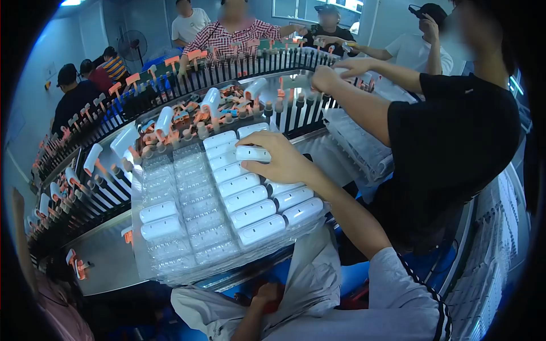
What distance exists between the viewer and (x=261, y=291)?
0.54 metres

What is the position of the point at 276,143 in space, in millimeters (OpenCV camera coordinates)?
(9, -50, 294)

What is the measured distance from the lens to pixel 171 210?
255 mm

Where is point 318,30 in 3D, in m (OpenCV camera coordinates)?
(0.435, -1.310, 1.177)

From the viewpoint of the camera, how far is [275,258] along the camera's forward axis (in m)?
1.19

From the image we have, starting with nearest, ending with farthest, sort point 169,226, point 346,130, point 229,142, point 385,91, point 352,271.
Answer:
1. point 169,226
2. point 229,142
3. point 346,130
4. point 385,91
5. point 352,271

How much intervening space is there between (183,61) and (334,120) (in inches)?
34.16

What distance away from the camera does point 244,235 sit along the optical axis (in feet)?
0.81

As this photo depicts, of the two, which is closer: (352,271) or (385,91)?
(385,91)

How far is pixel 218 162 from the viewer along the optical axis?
334mm

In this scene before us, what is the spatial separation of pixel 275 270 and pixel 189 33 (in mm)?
2702

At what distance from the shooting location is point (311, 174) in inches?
12.12

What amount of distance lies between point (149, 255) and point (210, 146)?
0.25 m

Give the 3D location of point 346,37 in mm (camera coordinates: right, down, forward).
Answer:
(682, -1224, 1122)

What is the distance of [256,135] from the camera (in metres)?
0.32

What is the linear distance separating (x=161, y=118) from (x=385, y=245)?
549 mm

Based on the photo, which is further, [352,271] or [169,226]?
[352,271]

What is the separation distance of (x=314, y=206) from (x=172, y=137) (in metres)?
0.35

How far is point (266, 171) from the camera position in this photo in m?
0.30

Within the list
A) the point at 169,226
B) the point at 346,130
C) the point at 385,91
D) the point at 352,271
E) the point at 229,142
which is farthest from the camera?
the point at 352,271

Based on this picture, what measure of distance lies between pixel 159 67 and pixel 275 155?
88.0 cm

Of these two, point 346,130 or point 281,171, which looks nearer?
point 281,171

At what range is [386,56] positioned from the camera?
2.790 feet
